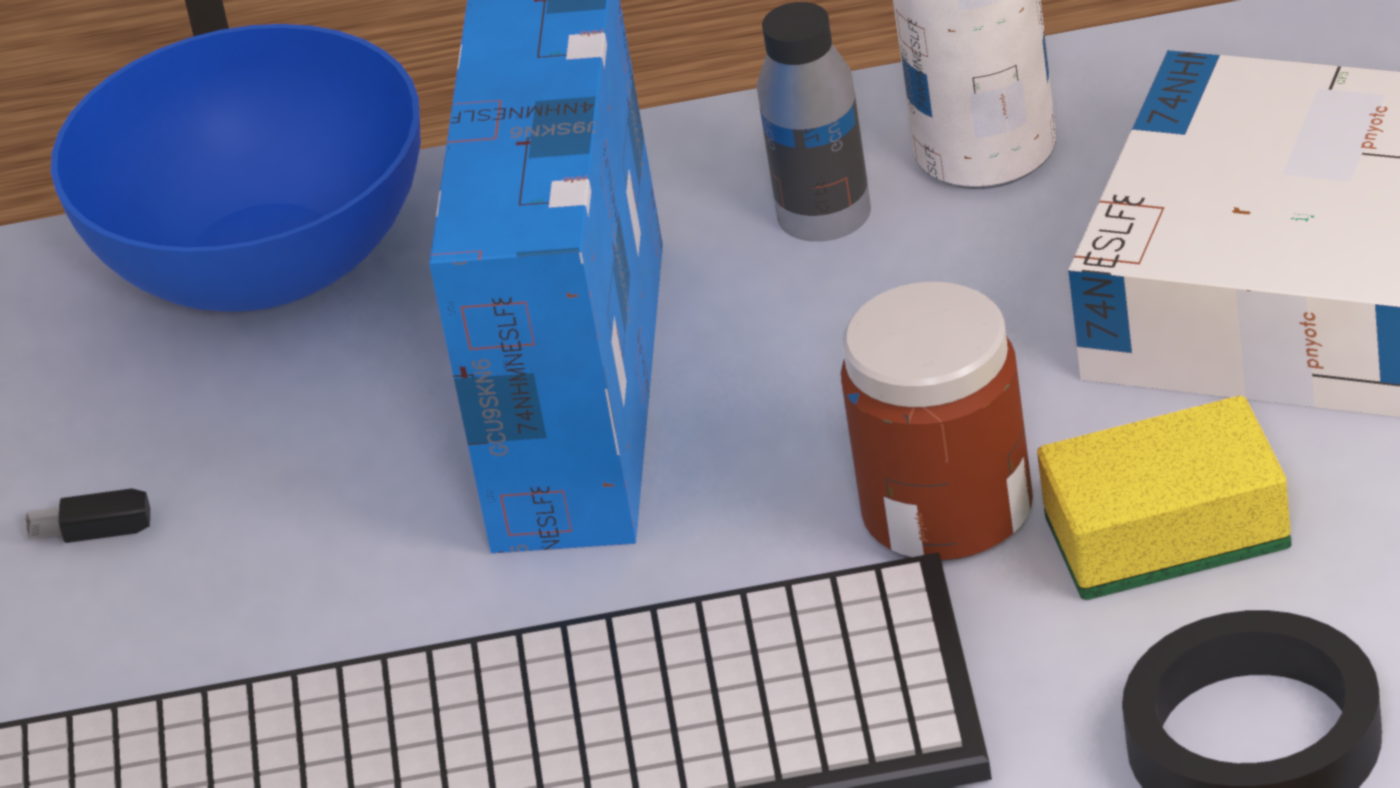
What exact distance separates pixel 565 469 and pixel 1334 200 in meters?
0.352

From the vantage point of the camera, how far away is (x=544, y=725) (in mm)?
2152

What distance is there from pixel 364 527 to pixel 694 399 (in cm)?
15.8

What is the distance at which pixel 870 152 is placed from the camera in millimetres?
2448

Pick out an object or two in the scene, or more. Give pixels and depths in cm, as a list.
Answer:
- box (549,271): 216.3 cm

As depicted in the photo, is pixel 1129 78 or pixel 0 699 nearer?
pixel 0 699

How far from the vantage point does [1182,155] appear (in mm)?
2311

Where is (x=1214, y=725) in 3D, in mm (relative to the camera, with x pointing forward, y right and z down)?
(2124, 207, 133)

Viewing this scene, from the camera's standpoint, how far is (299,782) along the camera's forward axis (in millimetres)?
2145

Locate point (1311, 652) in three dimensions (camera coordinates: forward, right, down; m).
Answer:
(2.121, 0.246, 0.104)

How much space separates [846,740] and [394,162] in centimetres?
40.1

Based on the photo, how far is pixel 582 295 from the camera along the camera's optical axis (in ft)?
7.120

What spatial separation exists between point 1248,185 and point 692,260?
0.882 ft

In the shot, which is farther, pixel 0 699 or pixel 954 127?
pixel 954 127

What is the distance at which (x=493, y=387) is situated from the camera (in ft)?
7.232

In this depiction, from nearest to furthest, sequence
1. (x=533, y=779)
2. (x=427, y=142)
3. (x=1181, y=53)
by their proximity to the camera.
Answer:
(x=533, y=779)
(x=1181, y=53)
(x=427, y=142)

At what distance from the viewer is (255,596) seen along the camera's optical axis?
2.264 m

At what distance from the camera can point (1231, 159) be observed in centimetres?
230.4
